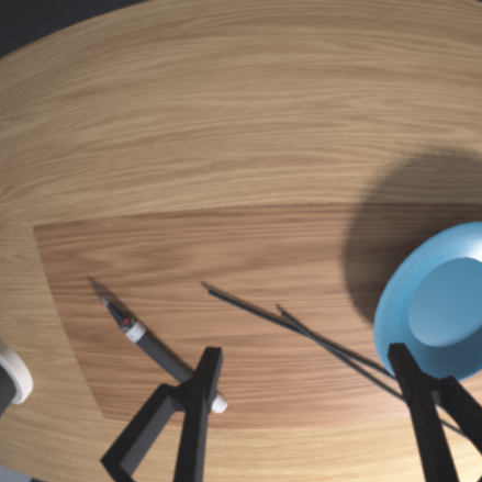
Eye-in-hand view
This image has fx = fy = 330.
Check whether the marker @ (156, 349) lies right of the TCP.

No

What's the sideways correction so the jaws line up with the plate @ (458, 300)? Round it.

0.13 m to the right, approximately.

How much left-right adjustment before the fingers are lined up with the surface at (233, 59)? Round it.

Best guess: 0.04 m to the left.

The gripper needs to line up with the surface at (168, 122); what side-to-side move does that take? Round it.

Around 0.09 m to the left.

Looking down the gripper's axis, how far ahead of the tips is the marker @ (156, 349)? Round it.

Close to 0.07 m.

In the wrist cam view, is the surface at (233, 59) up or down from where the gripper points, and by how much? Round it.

I'd say 0.16 m up.

